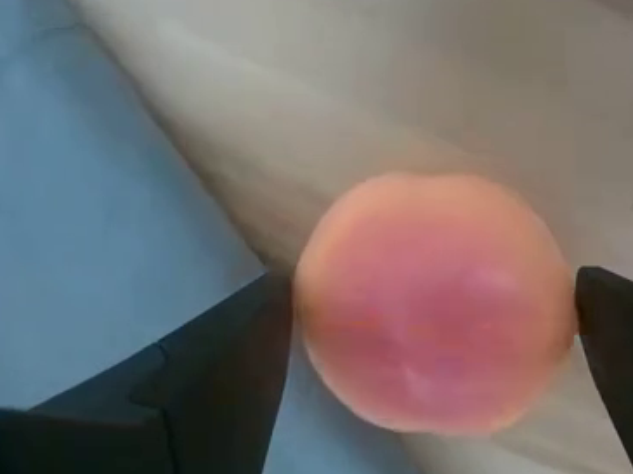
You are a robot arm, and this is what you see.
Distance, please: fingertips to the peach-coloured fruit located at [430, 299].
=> 0.4 in
